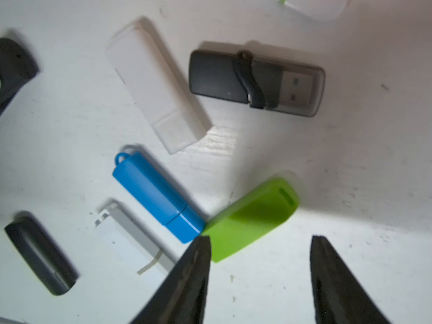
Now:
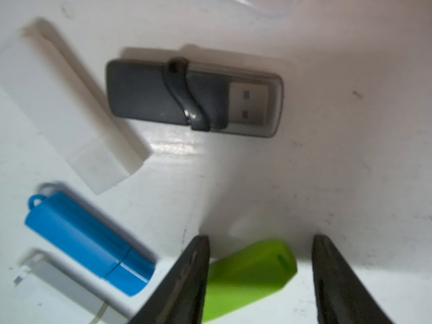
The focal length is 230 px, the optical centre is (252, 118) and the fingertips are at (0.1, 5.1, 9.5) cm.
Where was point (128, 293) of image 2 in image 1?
[182, 240]
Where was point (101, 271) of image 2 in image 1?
[164, 219]
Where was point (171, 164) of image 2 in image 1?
[227, 136]
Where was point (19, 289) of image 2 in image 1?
[98, 229]
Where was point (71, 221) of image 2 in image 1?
[147, 175]
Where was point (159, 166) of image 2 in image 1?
[218, 137]
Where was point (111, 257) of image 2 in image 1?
[174, 208]
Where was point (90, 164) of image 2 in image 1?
[169, 130]
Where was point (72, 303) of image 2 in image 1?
[138, 244]
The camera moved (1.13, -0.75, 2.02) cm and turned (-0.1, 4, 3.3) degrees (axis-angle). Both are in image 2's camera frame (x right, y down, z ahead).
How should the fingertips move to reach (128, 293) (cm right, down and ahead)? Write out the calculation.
In image 1: (182, 240)
Lens distortion: small
Corrected for the turn = (182, 240) rotated by (0.1, -4, -3.3) degrees = (172, 247)
Parallax in y = 247 − 293 = -46 px
Pixels from centre = 247 − 118 = 129 px
Depth = (focal length × move down − pixels from centre × move ahead) / parallax = (230 × (-0.75) − 129 × 2.02) / (-46) = (-172.5 − 260.58) / (-46) = -433.08 / (-46) = 9.4 cm
Right of the camera ≈ -5.1 cm
Down from the camera ≈ 6.7 cm
Offset = (right, down, depth) − fingertips = (-5.1, 6.7, 9.4) − (0.1, 5.1, 9.5) = (-5.2, 1.6, -0.1) cm
Between the fingers? no
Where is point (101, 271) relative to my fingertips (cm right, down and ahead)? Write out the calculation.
In image 1: (164, 219)
Lens distortion: small
Corrected for the turn = (164, 219) rotated by (0.1, -4, -3.3) degrees = (151, 227)
Parallax in x = 151 − 101 = 50 px
Pixels from centre = 151 − 252 = -101 px
Depth = (focal length × move right − pixels from centre × move ahead) / parallax = (230 × 1.13 − (-101) × 2.02) / 50 = (259.9 − (-204.02)) / 50 = 463.92 / 50 = 9.3 cm
Right of the camera ≈ -6.1 cm
Down from the camera ≈ 5.8 cm
Offset = (right, down, depth) − fingertips = (-6.1, 5.8, 9.3) − (0.1, 5.1, 9.5) = (-6.2, 0.7, -0.2) cm
Between the fingers? no
